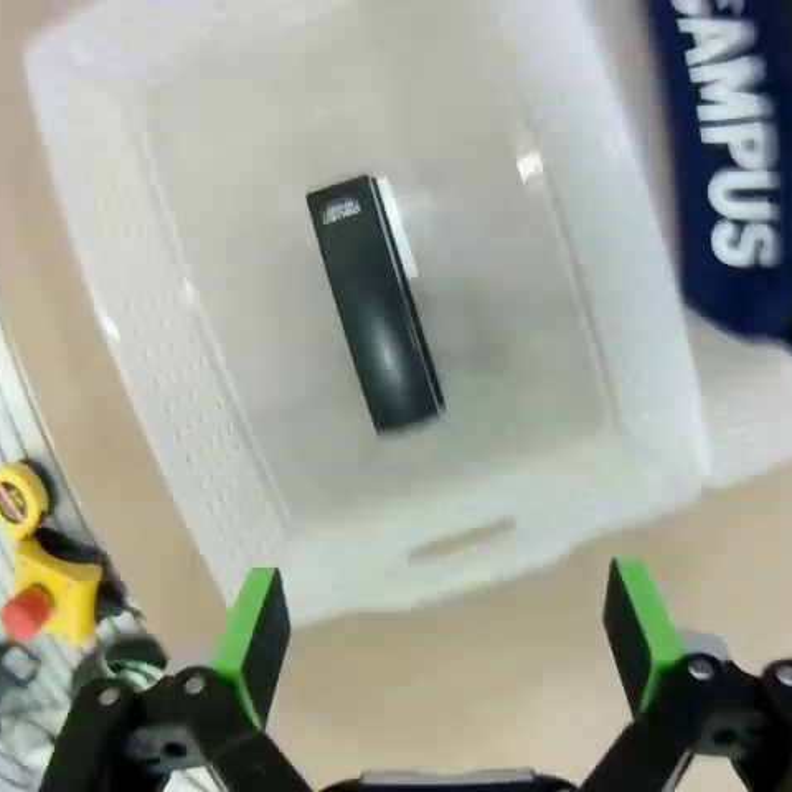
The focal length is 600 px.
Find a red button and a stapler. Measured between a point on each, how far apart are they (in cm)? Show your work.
Red button: at (33, 603), depth ≈ 39.5 cm
Stapler: at (375, 304), depth ≈ 24.8 cm
Offset across the image ≈ 36.8 cm
Depth offset = 39.5 − 24.8 = 14.7 cm
Total distance = √(offset across the image² + depth offset²) = √(36.8² + 14.7²) = 39.6 cm
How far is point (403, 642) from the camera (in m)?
0.339
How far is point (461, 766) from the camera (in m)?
0.367
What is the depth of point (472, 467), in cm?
31.0
